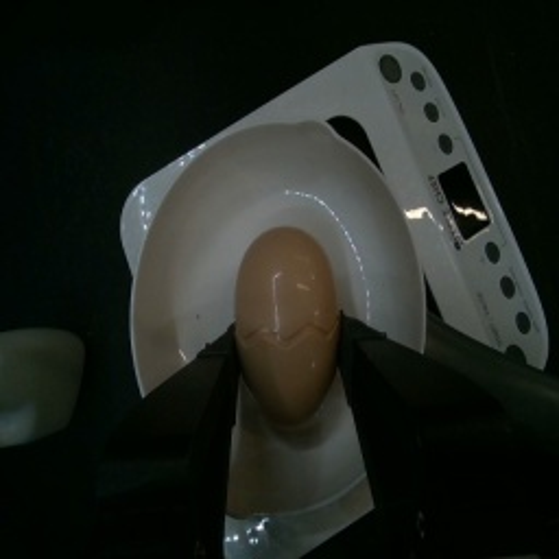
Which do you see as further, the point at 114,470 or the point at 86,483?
the point at 86,483

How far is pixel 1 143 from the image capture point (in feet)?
0.621

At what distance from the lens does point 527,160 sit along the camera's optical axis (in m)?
0.187

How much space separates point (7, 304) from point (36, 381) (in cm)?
5.5

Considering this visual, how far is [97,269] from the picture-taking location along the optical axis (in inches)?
7.19

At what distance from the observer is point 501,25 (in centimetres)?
19.5

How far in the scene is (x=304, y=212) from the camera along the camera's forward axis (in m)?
0.155

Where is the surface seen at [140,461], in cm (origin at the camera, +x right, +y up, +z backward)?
(-2.9, -2.8, -7.0)

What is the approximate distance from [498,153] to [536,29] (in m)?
0.062

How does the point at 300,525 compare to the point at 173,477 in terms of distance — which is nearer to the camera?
the point at 173,477

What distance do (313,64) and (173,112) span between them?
8.2 cm

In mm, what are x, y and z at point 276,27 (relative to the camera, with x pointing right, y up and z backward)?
(-3, 111, -197)

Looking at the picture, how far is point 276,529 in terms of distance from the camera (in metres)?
0.157

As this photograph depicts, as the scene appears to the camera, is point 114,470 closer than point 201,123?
Yes

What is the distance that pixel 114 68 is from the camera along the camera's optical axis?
0.196m

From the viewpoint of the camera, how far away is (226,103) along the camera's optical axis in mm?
194

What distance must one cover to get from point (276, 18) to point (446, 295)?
0.150 meters
